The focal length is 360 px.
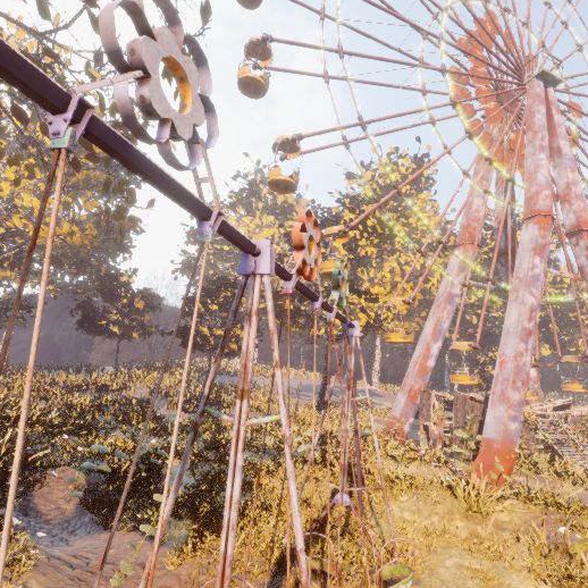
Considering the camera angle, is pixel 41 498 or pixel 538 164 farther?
pixel 538 164

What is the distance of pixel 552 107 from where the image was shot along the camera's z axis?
26.2 m

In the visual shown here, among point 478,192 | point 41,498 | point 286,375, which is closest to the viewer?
point 41,498

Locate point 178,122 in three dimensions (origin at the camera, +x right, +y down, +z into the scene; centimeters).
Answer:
(-89, -133, 299)

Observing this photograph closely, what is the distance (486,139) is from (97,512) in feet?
108

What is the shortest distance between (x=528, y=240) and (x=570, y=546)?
17623 mm

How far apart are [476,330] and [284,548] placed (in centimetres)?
5735

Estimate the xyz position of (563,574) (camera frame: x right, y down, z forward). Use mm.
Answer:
(6355, 6628, 7802)

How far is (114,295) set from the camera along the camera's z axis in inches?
1538

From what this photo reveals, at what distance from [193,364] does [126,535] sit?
48.8m

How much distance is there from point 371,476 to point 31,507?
1122cm

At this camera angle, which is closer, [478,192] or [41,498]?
[41,498]

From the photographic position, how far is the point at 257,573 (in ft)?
27.2

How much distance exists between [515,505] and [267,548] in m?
10.3

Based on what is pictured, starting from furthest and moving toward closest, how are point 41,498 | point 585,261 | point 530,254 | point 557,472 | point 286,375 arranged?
1. point 286,375
2. point 585,261
3. point 530,254
4. point 557,472
5. point 41,498

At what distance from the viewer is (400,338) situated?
20391mm

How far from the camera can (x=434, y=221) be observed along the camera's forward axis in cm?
6253

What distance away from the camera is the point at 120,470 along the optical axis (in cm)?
1412

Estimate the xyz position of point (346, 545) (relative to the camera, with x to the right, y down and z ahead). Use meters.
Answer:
(1.49, 7.07, 9.67)

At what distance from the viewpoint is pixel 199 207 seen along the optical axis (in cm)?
323

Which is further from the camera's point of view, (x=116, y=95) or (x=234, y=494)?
(x=234, y=494)

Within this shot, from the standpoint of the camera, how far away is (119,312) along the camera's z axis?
38721 millimetres

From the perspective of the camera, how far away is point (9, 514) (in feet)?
5.93
